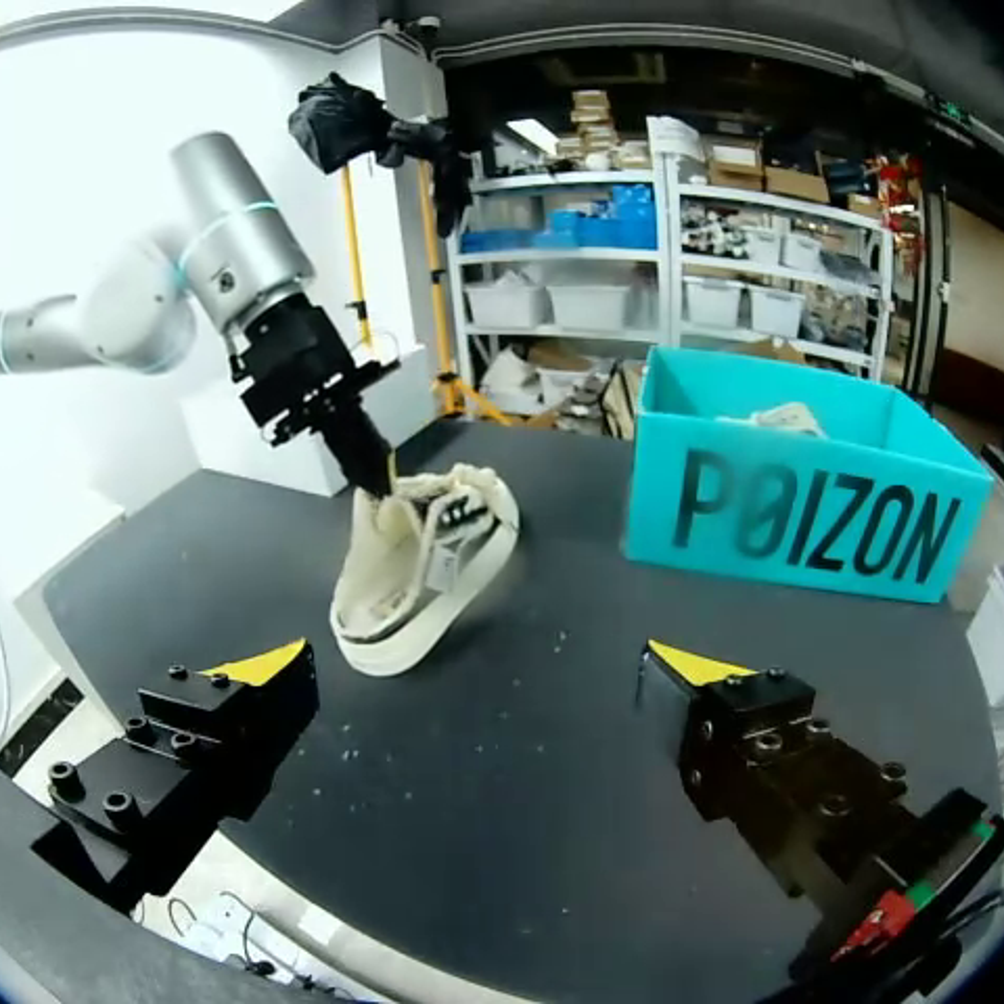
The shoe seen at (429,542) is approximately 13 centimeters in width.
In this photo, of the teal shoebox and the white box seen at (714,298), the one closer to the camera is the teal shoebox.
